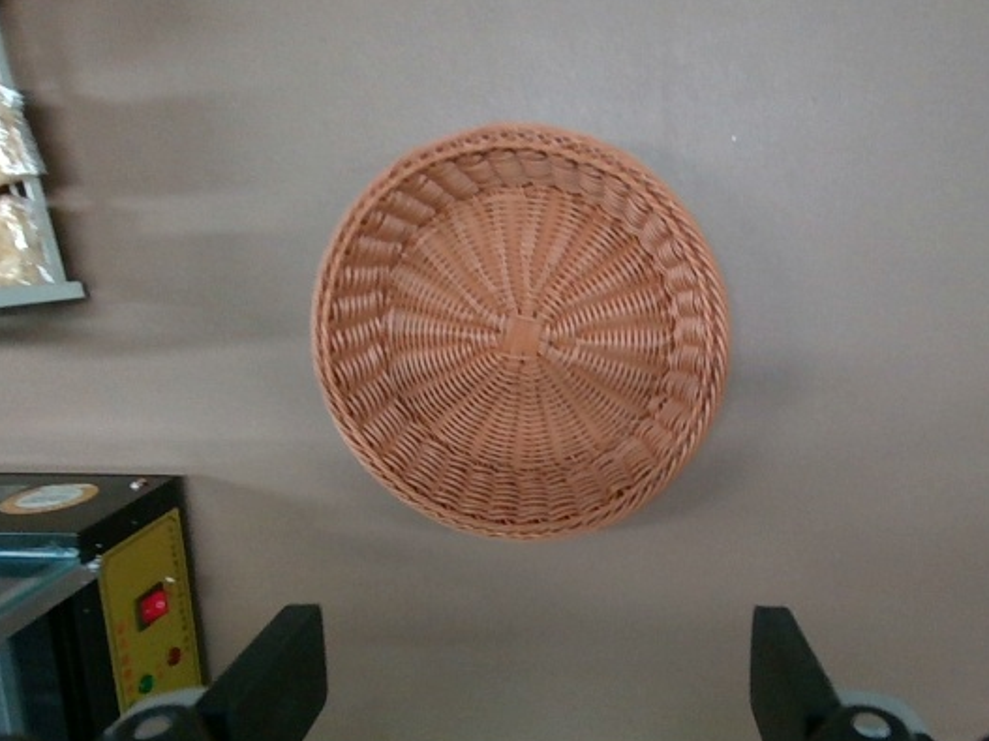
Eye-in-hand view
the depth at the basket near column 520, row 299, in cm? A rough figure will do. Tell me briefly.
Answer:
The basket near column 520, row 299 has a depth from the camera of 54 cm.
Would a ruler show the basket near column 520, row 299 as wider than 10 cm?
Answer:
Yes
